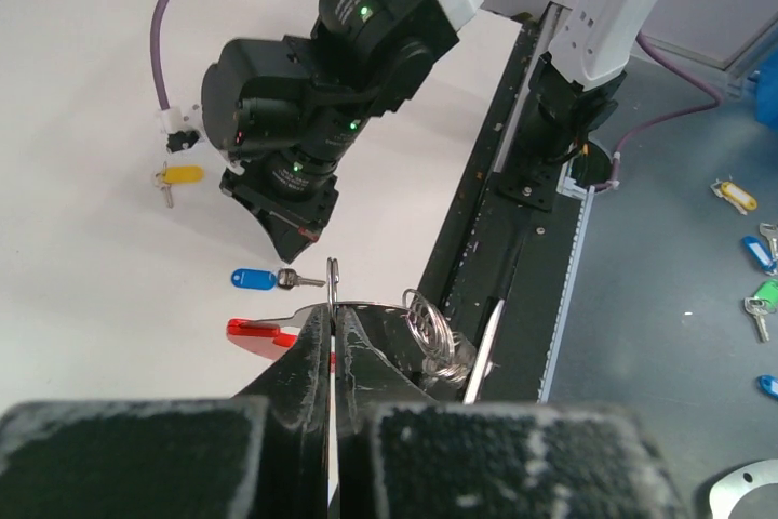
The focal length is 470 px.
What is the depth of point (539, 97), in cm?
52.6
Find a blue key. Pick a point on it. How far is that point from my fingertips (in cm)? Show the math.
Where the fingertips would meet: pixel (333, 316), depth ≈ 14.9 cm
Blue key: pixel (257, 280), depth ≈ 50.4 cm
Ahead = object depth − fingertip depth = 50.4 − 14.9 = 35.5 cm
Right of the fingertips ≈ -8.6 cm
Down from the fingertips ≈ 0.3 cm
Distance = √(ahead² + right² + down²) = √(35.5² + (-8.6)² + 0.3²) = 36.5 cm
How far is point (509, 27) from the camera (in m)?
0.730
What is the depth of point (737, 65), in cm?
70.5
